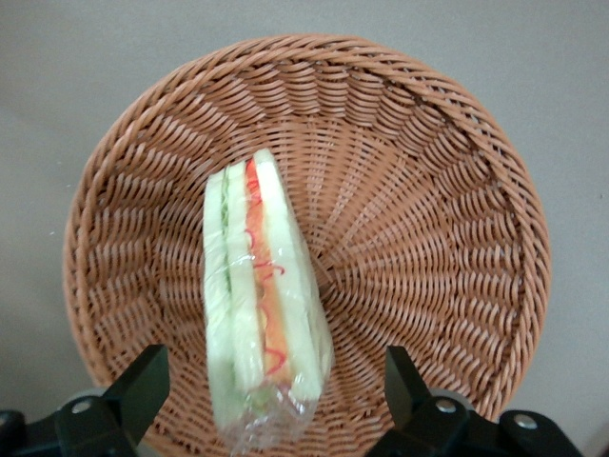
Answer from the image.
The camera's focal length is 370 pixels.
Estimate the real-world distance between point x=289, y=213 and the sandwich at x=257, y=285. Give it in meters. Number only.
0.049
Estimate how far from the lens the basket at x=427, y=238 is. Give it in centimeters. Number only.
25.5
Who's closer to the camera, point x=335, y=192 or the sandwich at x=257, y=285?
sandwich at x=257, y=285
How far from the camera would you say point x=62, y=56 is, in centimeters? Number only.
25.3
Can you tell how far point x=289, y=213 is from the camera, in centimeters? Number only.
20.6
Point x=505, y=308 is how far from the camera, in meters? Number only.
0.229
